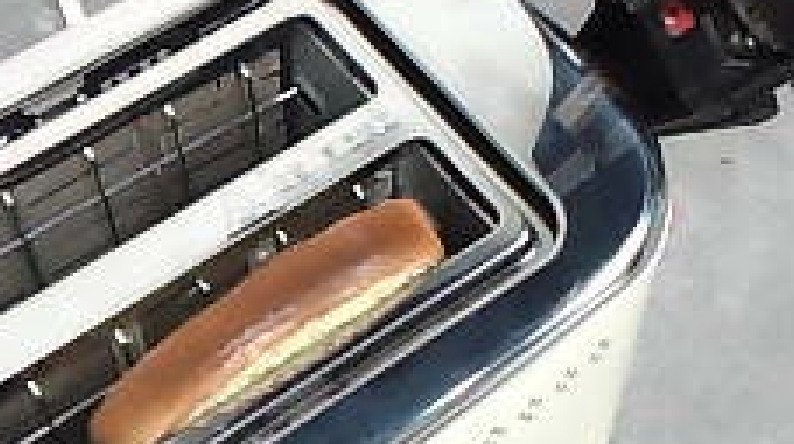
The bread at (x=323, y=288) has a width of 2.5 cm.
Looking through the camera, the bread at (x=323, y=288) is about 38.7 cm away.
